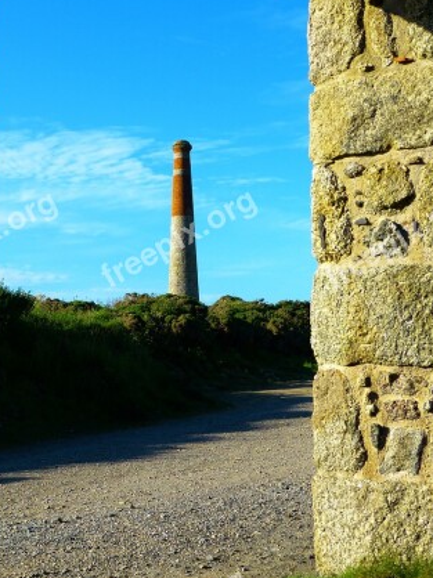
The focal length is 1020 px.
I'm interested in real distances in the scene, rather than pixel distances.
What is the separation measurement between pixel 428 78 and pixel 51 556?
292 cm

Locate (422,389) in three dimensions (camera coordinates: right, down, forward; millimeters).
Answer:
(845, 411, 4192)

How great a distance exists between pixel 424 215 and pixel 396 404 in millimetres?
793

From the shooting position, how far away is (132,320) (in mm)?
14931

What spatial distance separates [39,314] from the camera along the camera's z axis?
13.4 meters

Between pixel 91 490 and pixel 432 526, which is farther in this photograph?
pixel 91 490

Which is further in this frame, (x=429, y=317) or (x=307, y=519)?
(x=307, y=519)

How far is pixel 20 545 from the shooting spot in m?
5.40

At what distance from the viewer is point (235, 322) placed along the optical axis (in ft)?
57.8

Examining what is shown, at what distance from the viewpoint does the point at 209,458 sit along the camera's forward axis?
8594 millimetres

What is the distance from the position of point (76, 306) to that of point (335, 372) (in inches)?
507

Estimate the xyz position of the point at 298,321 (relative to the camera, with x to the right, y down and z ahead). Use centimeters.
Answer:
(156, 62, 1947)

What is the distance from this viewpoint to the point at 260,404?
43.8ft

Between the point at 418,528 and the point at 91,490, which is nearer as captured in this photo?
the point at 418,528

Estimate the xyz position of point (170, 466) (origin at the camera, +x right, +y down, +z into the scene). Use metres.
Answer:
(-0.37, 1.42, 8.17)

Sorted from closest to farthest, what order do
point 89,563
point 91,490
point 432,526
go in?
point 432,526
point 89,563
point 91,490

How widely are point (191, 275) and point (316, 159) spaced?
22007mm

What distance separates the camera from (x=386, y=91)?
14.3 ft

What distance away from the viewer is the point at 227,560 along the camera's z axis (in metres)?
4.84

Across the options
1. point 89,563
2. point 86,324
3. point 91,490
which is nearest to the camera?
point 89,563

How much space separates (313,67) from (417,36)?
519 mm

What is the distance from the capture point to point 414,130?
4.25 meters

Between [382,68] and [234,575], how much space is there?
2330 mm
